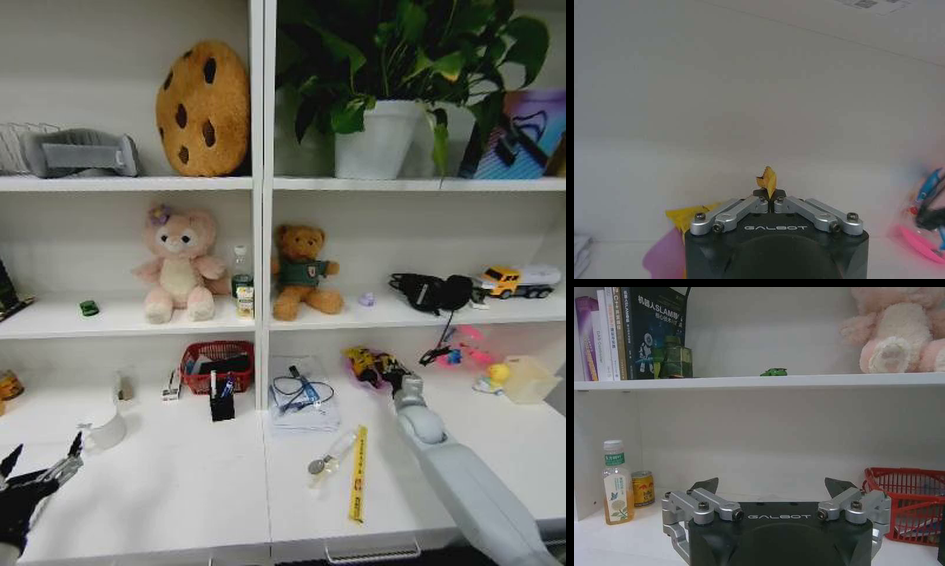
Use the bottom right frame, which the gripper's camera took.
Query: Estimate the actual length of the drink bottle seen at (617, 482).
Result: ~0.206 m
Query: Tell me how far into the scene the small can seen at (643, 488) sits, measured from the camera.
Result: ~0.631 m
